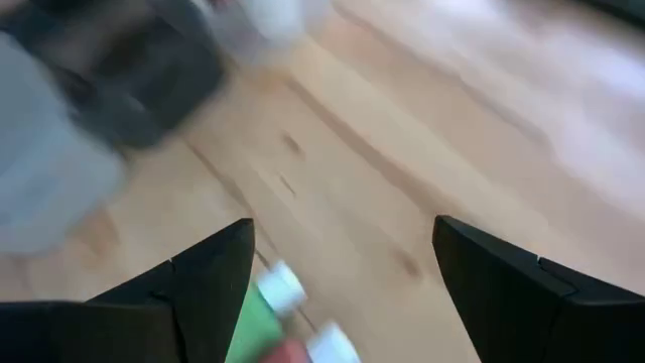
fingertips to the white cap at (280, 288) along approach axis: 0.08 m
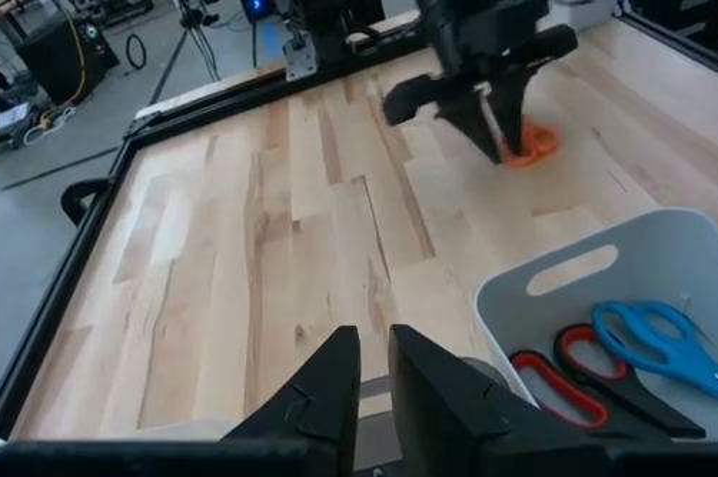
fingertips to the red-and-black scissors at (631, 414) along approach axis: 0.12 m
